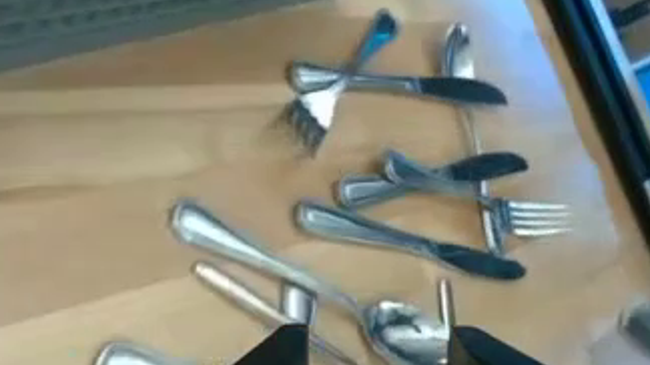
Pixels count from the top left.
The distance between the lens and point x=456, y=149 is 48.5 cm.
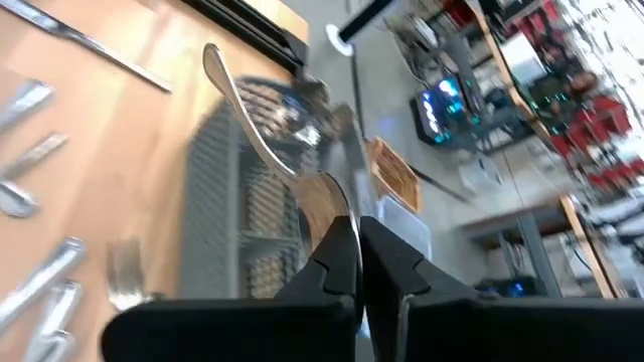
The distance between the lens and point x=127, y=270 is 31.5 cm.
